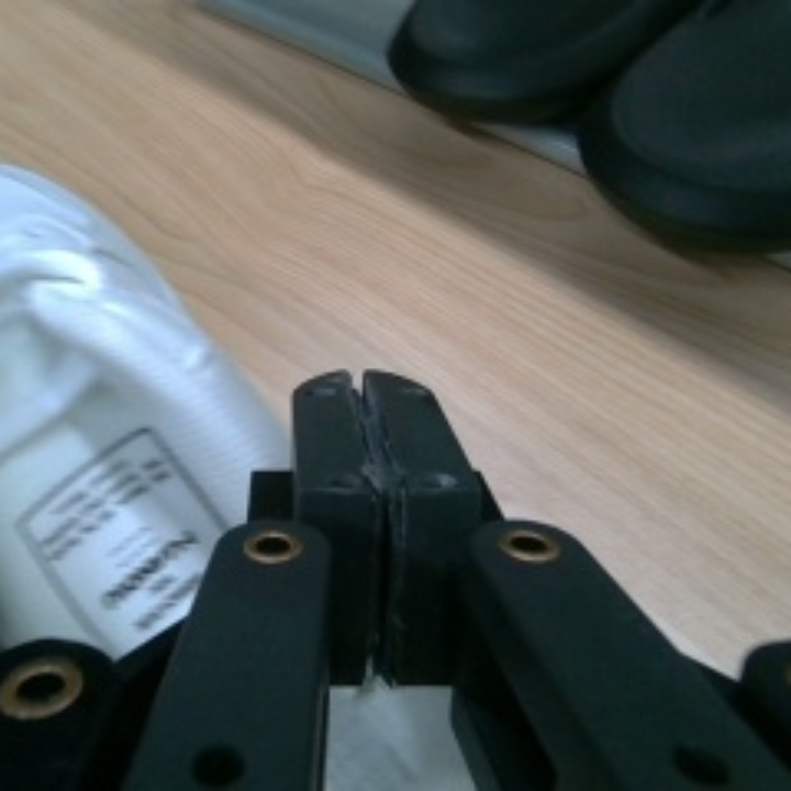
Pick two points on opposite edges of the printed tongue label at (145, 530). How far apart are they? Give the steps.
Real size ≈ 3.0 cm
Edges: (61, 591), (200, 492)
Apparent size = √((200 − 61)² + (591 − 492)²) = 171 px
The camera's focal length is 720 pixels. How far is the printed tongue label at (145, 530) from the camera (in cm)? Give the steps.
Distance = focal length × real size ÷ apparent size = 720 × 3.0 ÷ 171 = 12.6 cm
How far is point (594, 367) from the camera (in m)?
0.203
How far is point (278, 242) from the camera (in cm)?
26.1
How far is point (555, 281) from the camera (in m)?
0.222
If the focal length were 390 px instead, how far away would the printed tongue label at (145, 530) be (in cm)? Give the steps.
Distance = focal length × real size ÷ apparent size = 390 × 3.0 ÷ 171 = 6.8 cm
